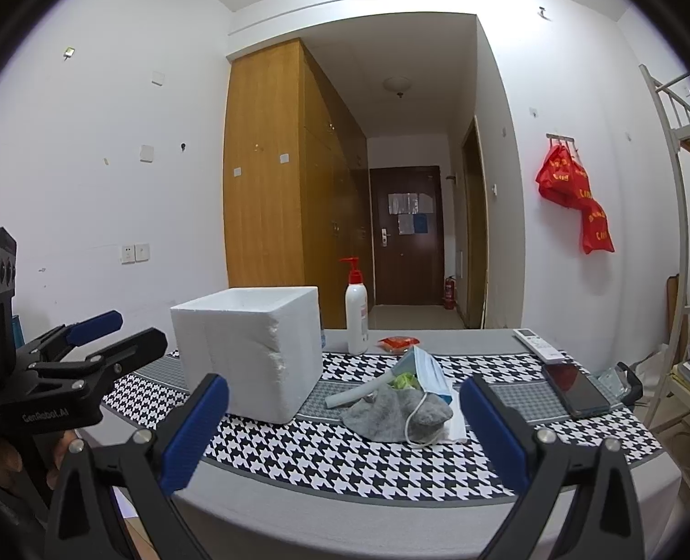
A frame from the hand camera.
Report the depth value at the wooden wardrobe near (270, 168). Give it in inches. Reply in plain English.
The wooden wardrobe near (270, 168) sits 64.9 in from the camera.
Distance of the pale blue face mask near (427, 373) from the lens in inches? Reply in plain English.
Measured from the camera, the pale blue face mask near (427, 373) is 13.6 in away.
How far back from the lens is the table near (343, 508) in inches? Reply in plain English.
Relative to the camera, the table near (343, 508) sits at a depth of 7.6 in.
Estimate the real-world distance between the red packet near (399, 343) and the white foam box near (251, 350). Give it in inches. Reply in plain English.
In the real scene, the red packet near (399, 343) and the white foam box near (251, 350) are separated by 13.2 in, point to point.
Which one is more distant from the lens: pixel (138, 325) or the red packet near (399, 343)? Reply in plain English.
For pixel (138, 325) versus the red packet near (399, 343), the deeper object is pixel (138, 325).
Estimate the distance between the camera and the white foam box near (251, 350). Give it in inches. Reply in plain English.
The white foam box near (251, 350) sits 12.6 in from the camera.
How much extra depth does the dark door near (409, 234) have over the white remote near (538, 345) in inches? Reply in plain English.
The depth of the dark door near (409, 234) minus the depth of the white remote near (538, 345) comes out to 137.4 in.
